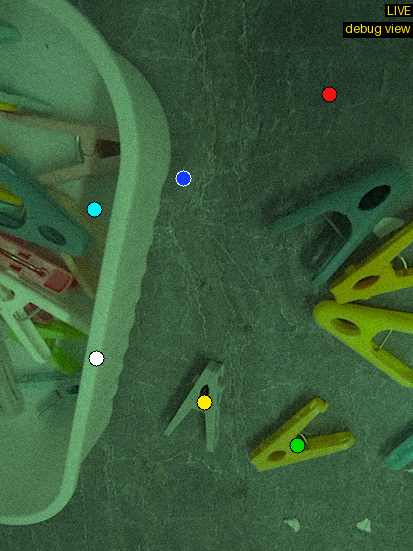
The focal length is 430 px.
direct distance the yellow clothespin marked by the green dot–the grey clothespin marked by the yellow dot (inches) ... 2.2
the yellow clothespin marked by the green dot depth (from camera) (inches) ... 9.1
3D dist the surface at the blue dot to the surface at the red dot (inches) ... 2.8
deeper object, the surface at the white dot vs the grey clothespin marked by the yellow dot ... grey clothespin marked by the yellow dot
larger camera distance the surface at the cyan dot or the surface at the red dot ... surface at the cyan dot
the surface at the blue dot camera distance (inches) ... 8.6
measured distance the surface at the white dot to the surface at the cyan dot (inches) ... 3.4
